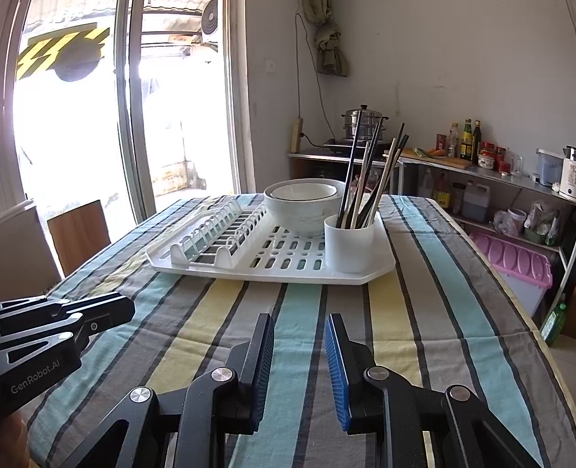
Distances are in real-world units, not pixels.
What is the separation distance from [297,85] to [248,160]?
0.61m

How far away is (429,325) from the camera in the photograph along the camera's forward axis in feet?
0.84

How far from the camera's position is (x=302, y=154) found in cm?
163.9

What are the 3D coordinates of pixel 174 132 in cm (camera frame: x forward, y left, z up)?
(275.4, 128.9, 117.2)

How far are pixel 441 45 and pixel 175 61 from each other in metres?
2.90

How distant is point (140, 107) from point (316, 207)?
46.15 inches

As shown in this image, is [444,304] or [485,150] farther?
[485,150]

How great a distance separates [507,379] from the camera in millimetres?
166

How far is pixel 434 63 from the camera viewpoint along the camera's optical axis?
1282 millimetres

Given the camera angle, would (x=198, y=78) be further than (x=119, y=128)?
Yes

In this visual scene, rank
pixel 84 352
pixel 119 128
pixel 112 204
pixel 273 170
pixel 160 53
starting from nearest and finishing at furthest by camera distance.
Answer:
pixel 84 352
pixel 119 128
pixel 112 204
pixel 273 170
pixel 160 53

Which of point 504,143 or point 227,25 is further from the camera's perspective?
point 227,25

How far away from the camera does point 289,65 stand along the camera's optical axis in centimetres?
150.3

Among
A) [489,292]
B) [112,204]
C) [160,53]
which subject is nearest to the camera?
[489,292]

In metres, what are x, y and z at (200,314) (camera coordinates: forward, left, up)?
(0.300, 0.105, -0.094)

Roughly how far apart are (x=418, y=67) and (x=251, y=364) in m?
1.91

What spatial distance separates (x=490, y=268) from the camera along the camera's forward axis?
342 mm

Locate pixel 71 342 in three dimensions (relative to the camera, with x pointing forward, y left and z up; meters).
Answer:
(0.095, 0.110, -0.051)

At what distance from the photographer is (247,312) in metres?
0.30

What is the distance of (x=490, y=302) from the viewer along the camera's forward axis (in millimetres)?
272

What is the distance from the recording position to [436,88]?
4.404 ft

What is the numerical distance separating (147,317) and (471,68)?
6.183 feet

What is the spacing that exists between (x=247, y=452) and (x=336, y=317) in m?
0.13
